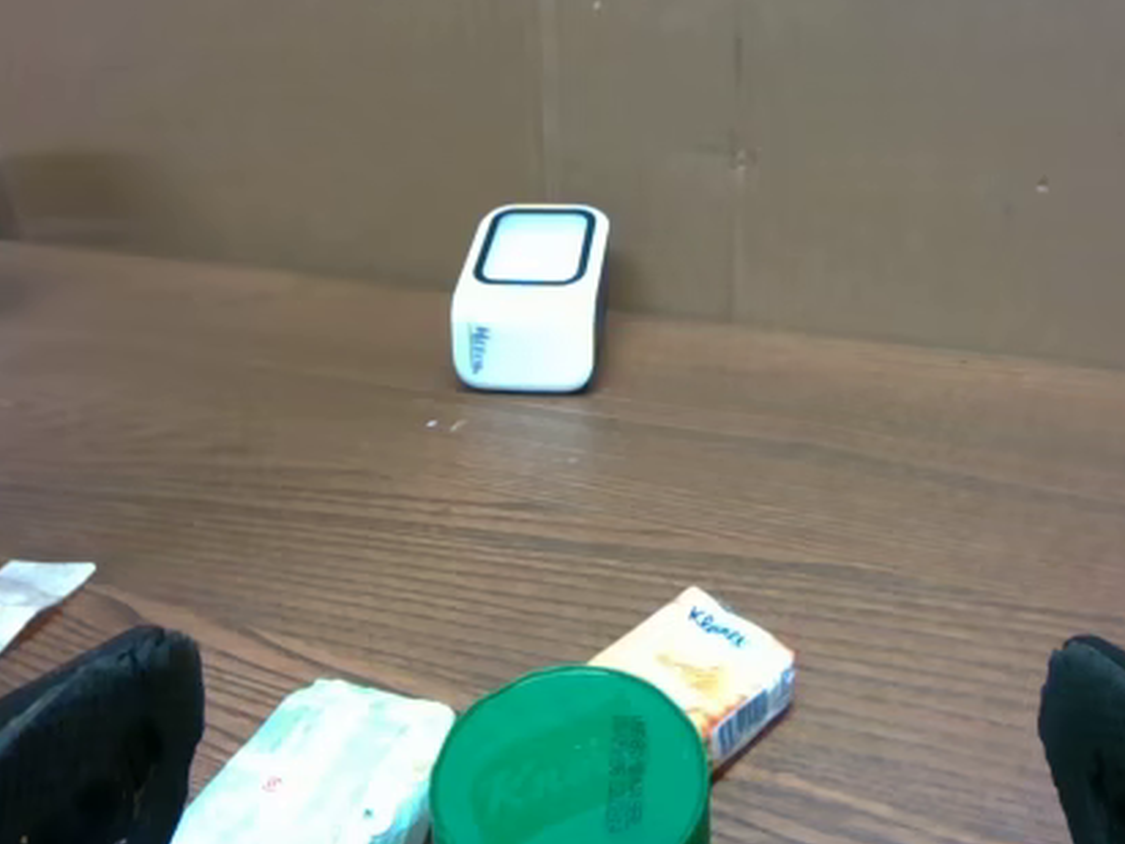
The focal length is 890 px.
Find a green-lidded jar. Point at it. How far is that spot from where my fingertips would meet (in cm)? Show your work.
Where the fingertips would meet: at (620, 676), depth ≈ 9.5 cm
Green-lidded jar: at (572, 768), depth ≈ 20.6 cm
Ahead = object depth - fingertip depth = 20.6 - 9.5 = 11.1 cm
Right of the fingertips ≈ -1.2 cm
Down from the fingertips ≈ 6.3 cm
Distance = sqrt(ahead^2 + right^2 + down^2) = sqrt(11.1^2 + (-1.2)^2 + 6.3^2) = 12.8 cm
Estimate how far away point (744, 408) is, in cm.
53.3
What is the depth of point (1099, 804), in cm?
8.4
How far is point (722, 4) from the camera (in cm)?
56.7
